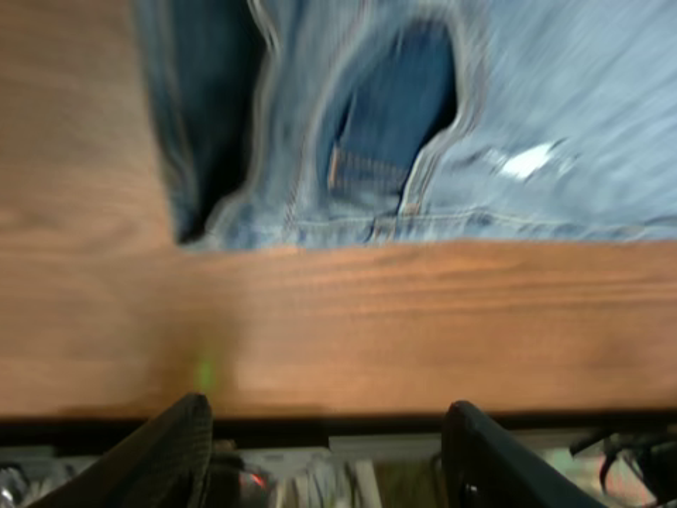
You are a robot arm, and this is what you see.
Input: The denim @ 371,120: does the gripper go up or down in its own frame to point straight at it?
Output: up
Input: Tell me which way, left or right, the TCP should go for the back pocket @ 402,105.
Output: right
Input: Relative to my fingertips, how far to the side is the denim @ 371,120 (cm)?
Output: 1.5 centimetres to the right
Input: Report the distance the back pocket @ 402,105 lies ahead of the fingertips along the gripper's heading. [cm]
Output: 9.9 centimetres
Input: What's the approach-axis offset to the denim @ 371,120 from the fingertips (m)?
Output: 0.099 metres
